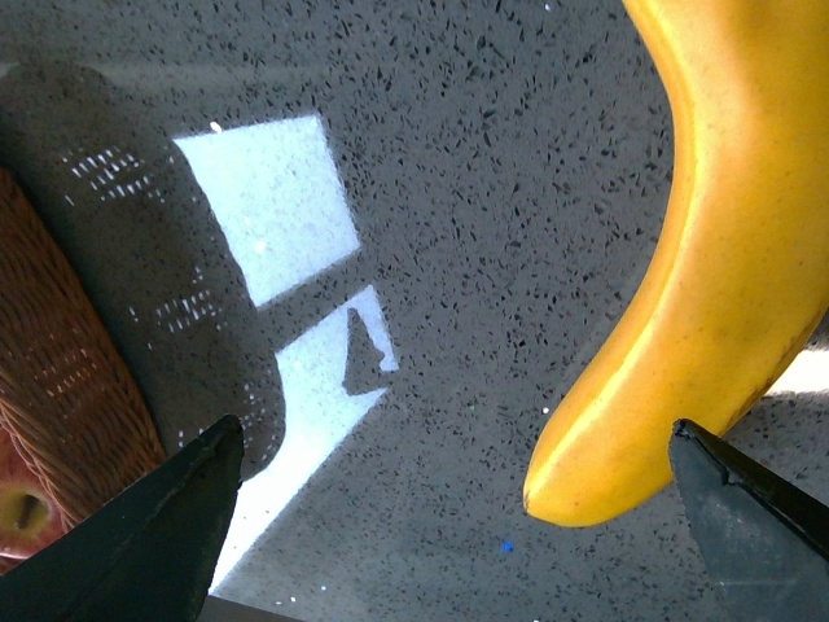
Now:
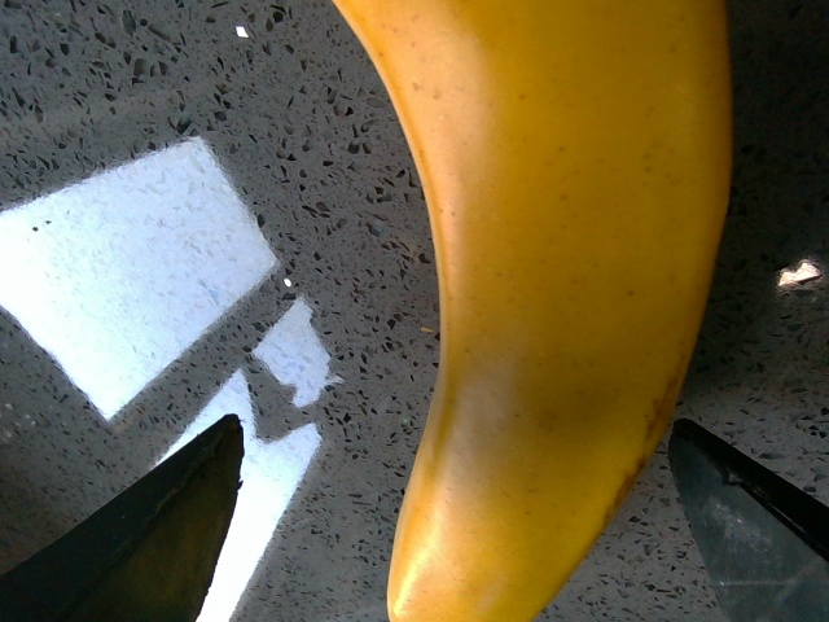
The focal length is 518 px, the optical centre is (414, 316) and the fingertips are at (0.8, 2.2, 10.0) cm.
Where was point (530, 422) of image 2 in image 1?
[707, 335]
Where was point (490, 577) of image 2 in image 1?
[635, 448]
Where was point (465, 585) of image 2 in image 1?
[614, 452]
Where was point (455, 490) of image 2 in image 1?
[632, 377]
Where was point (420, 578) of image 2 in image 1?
[575, 446]
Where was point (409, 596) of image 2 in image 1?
[559, 462]
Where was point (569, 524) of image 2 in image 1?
[705, 417]
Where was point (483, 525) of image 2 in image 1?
[646, 406]
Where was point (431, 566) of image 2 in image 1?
[591, 437]
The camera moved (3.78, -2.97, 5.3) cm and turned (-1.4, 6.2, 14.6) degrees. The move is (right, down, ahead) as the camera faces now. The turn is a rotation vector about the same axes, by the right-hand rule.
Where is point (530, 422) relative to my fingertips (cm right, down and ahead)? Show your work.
In image 1: (707, 335)
Lens distortion: small
Corrected for the turn = (707, 335) rotated by (1.4, -6.2, -14.6) degrees = (632, 258)
Shift in y = 258 - 422 = -164 px
Pixels from centre = 258 - 316 = -58 px
Depth = (focal length * move down - pixels from centre * move ahead) / shift = (518 * (-2.97) - (-58) * 5.3) / (-164) = (-1538.46 - (-307.4)) / (-164) = -1231.06 / (-164) = 7.5 cm
Right of the camera = (x - centre x) * depth / focal length = (530 - 414) * 7.5 / 518 = 1.7 cm
Down from the camera = (y - centre y) * depth / focal length = (422 - 316) * 7.5 / 518 = 1.5 cm
Offset = (right, down, depth) - fingertips = (1.7, 1.5, 7.5) - (0.8, 2.2, 10.0) = (0.9, -0.7, -2.5) cm
Between the fingers? no
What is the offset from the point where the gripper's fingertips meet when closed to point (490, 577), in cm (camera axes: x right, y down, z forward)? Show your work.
In image 1: (635, 448)
Lens distortion: small
Corrected for the turn = (635, 448) rotated by (1.4, -6.2, -14.6) degrees = (594, 379)
Shift in y = 379 - 577 = -198 px
Pixels from centre = 379 - 316 = 63 px
Depth = (focal length * move down - pixels from centre * move ahead) / shift = (518 * (-2.97) - 63 * 5.3) / (-198) = (-1538.46 - 333.9) / (-198) = -1872.36 / (-198) = 9.5 cm
Right of the camera = (x - centre x) * depth / focal length = (490 - 414) * 9.5 / 518 = 1.4 cm
Down from the camera = (y - centre y) * depth / focal length = (577 - 316) * 9.5 / 518 = 4.8 cm
Offset = (right, down, depth) - fingertips = (1.4, 4.8, 9.5) - (0.8, 2.2, 10.0) = (0.6, 2.6, -0.5) cm
Between the fingers? no
